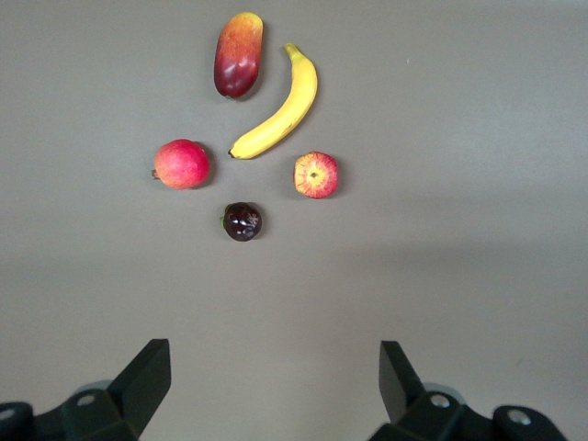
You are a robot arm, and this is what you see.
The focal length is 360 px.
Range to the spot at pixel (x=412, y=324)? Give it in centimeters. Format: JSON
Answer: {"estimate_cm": 59.7}
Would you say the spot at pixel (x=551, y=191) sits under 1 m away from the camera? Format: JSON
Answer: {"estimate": true}
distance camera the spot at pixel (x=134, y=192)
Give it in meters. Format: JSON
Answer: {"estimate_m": 0.592}
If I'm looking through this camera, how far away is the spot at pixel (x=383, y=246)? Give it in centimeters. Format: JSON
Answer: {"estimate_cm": 58.1}
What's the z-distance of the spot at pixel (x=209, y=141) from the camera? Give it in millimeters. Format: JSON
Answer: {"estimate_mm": 574}
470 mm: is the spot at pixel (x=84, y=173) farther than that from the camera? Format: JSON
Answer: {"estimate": true}
